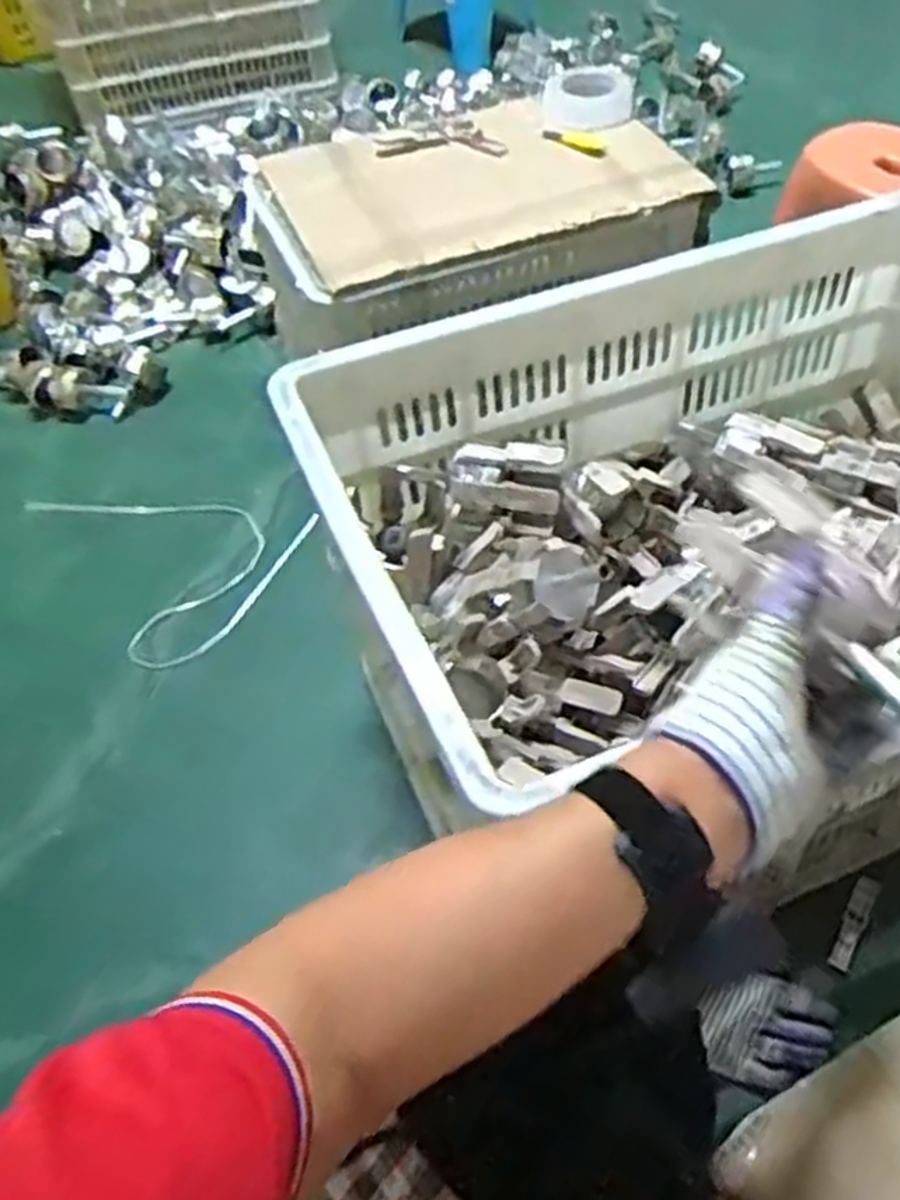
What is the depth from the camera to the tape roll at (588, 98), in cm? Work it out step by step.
Edge pixels: (540, 99), (634, 99)
Physical size across the line of sight ≈ 12.7 cm
Size in the image = 634 - 540 = 94 px
Focal length ≈ 980 px
Distance = focal length * physical size / size in the image = 980 * 12.7 / 94 = 132.4 cm
